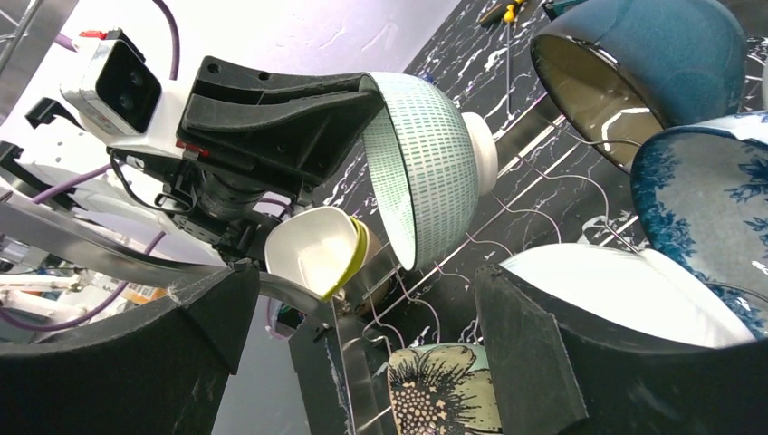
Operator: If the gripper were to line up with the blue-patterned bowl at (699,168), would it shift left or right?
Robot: right
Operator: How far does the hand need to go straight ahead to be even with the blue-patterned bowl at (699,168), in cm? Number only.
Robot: 4.3
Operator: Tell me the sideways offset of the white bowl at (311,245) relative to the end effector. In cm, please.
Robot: 7.7 to the left
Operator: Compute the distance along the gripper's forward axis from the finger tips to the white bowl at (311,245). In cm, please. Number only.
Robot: 19.7
